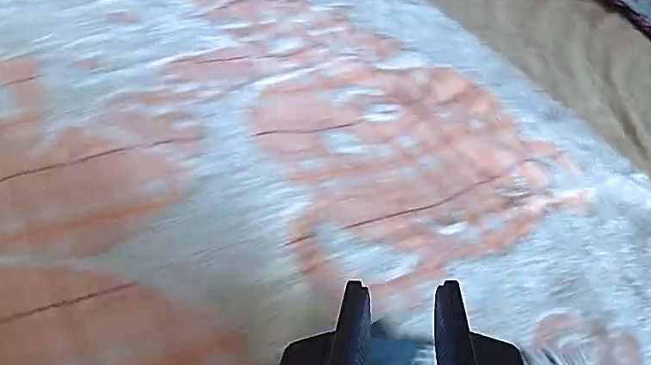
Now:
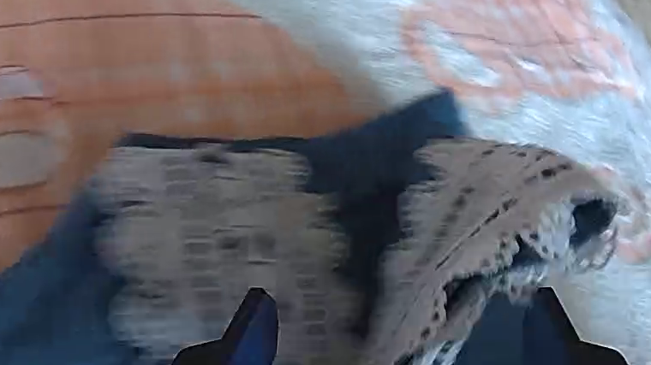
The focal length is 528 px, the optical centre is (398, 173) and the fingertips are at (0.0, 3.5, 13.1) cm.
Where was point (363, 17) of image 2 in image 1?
[249, 245]
